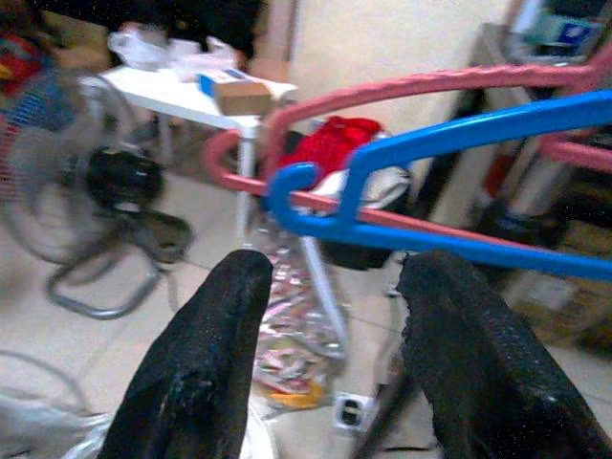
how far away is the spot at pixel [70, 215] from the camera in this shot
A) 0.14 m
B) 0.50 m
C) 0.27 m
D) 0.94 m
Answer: D
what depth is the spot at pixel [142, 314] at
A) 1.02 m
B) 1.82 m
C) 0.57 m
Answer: A
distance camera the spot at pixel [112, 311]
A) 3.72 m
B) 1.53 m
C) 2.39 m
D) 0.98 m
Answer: D
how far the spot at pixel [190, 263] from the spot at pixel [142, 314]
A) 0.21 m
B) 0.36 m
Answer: A
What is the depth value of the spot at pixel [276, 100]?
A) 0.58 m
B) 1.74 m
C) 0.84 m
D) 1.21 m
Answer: D
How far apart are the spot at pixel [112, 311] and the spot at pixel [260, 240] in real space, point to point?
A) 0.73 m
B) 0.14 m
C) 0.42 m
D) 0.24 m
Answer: C
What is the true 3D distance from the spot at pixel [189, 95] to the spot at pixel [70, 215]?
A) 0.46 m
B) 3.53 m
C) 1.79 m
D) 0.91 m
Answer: A
